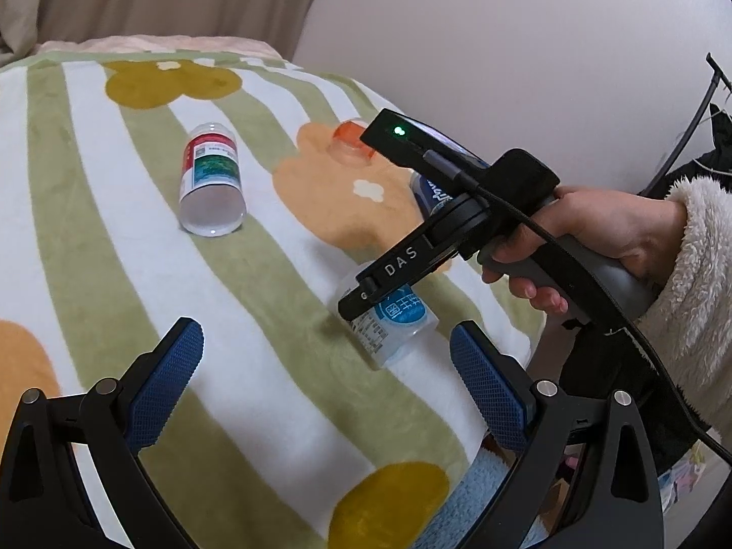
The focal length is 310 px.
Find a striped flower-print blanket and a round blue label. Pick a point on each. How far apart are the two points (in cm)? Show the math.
Striped flower-print blanket: pixel (303, 463), depth ~ 17.3 cm
Round blue label: pixel (402, 306), depth ~ 21.4 cm
Offset in the image plane ~ 12.6 cm
Depth offset = 21.4 - 17.3 = 4.1 cm
Distance = sqrt(offset in the image plane**2 + depth offset**2) = sqrt(12.6**2 + 4.1**2) = 13.3 cm
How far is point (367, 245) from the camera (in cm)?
35.4
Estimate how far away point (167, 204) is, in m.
0.285
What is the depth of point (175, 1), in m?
0.659
